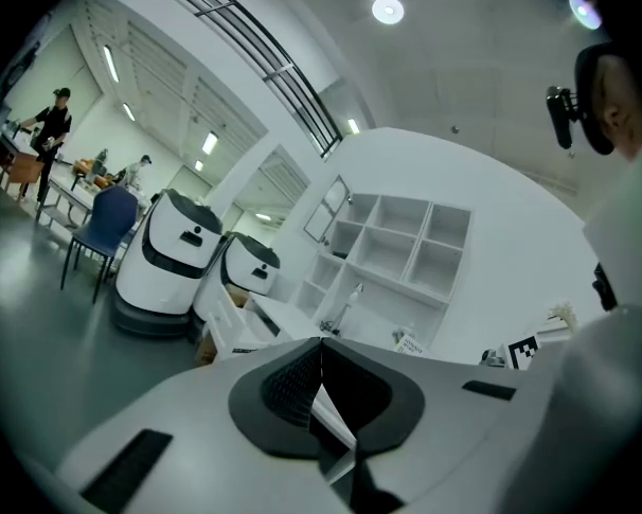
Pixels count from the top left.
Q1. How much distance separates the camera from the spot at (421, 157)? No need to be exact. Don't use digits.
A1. One hundred forty-one centimetres

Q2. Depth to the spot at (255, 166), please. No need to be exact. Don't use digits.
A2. One hundred seventy-one centimetres

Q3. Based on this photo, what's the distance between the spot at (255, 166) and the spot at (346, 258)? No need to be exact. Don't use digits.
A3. One hundred fifty-eight centimetres

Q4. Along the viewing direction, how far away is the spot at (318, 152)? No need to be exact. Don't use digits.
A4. Two hundred twenty-five centimetres

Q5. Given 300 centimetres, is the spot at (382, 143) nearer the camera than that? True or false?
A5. True

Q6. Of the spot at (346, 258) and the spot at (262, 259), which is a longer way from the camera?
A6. The spot at (262, 259)

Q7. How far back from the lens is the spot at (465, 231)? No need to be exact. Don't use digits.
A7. Eighty-nine centimetres

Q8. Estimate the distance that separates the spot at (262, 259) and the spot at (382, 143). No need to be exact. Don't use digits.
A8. Two hundred seventeen centimetres

